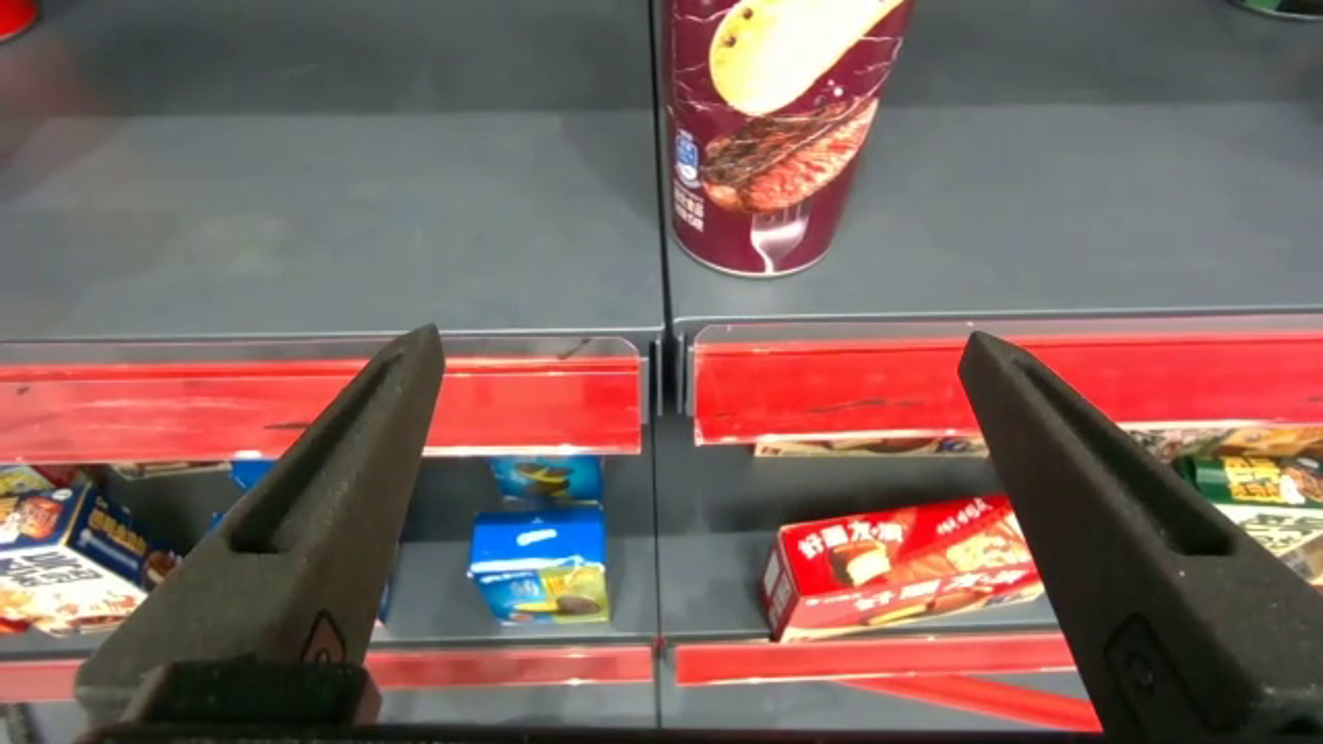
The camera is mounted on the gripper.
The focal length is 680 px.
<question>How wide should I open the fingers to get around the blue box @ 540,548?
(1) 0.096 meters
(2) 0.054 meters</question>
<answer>1</answer>
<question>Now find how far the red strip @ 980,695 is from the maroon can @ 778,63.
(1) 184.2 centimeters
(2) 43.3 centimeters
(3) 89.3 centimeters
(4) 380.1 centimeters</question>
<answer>3</answer>
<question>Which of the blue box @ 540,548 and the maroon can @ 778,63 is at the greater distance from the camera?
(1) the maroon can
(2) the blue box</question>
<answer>2</answer>
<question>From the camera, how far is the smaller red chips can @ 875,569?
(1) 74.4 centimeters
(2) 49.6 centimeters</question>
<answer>2</answer>
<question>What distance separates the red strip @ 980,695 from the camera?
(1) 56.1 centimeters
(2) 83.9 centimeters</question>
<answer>2</answer>
